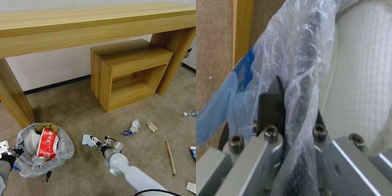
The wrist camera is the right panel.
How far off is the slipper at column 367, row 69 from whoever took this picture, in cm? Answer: Roughly 14.2 centimetres from the viewpoint.
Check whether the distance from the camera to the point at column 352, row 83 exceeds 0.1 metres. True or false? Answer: True.
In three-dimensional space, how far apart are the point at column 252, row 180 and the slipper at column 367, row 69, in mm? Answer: About 111 millimetres apart.
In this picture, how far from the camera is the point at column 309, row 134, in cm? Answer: Roughly 10.4 centimetres from the viewpoint.
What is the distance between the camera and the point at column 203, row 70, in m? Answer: I'd estimate 0.413 metres.
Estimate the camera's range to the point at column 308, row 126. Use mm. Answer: I'd say 106 millimetres.
